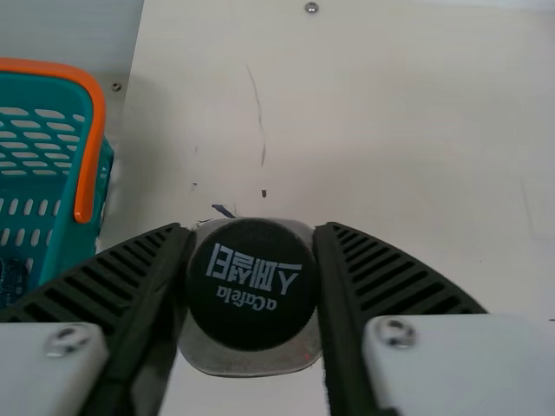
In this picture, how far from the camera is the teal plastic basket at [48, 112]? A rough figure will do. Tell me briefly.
Close to 30 centimeters.

